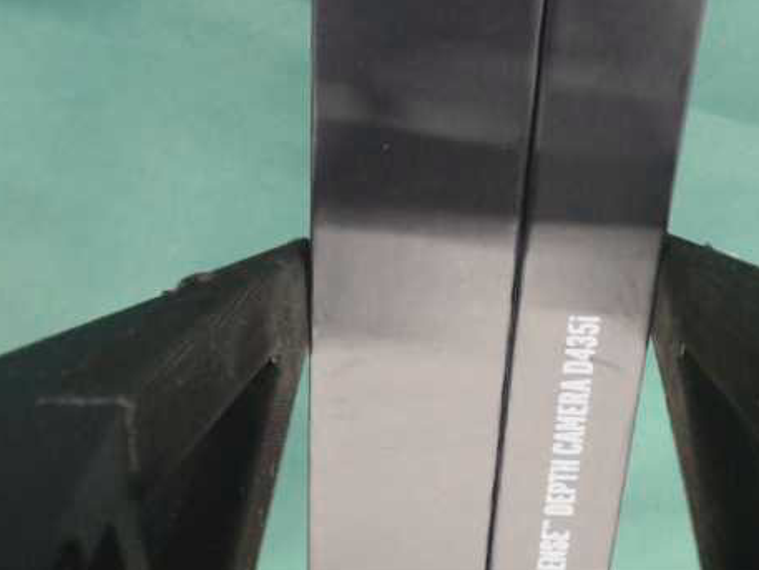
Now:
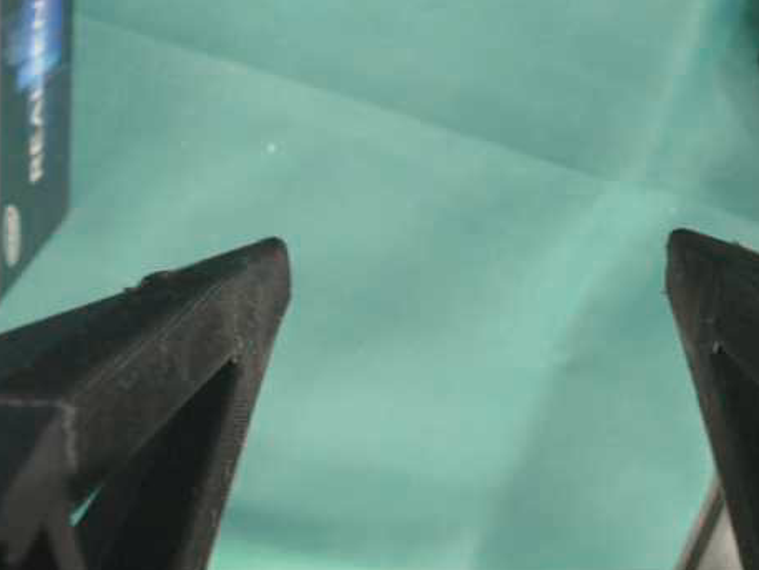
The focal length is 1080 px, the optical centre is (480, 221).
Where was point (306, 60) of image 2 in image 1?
out of view
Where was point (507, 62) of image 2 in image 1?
out of view
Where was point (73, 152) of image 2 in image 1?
hidden
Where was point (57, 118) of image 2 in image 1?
hidden
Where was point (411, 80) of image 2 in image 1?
out of view
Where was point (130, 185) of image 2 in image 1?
hidden
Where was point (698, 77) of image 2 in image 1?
out of view
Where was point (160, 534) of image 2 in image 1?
on the gripper
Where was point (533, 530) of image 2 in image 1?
out of view
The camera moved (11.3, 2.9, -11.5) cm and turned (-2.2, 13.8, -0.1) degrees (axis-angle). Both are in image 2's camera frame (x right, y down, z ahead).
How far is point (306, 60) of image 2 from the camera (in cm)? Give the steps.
In image 1: out of view, so can't triangulate
Depth by eye ≈ 42.0 cm
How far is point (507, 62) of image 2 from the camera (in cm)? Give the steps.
In image 1: out of view, so can't triangulate
Depth by eye ≈ 42.8 cm
